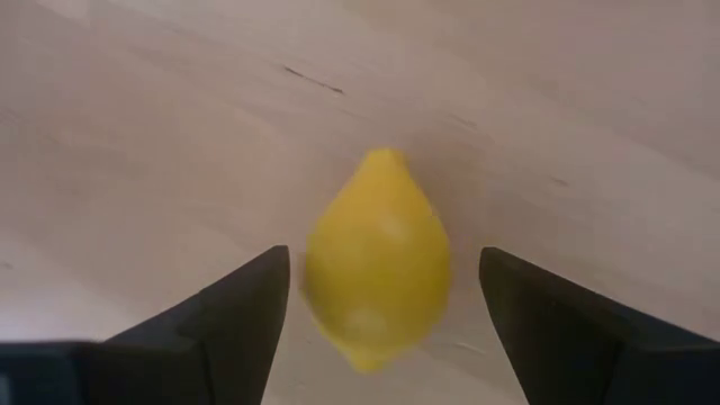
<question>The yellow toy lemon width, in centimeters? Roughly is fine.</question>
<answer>4</answer>
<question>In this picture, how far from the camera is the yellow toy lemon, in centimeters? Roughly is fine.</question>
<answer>9</answer>
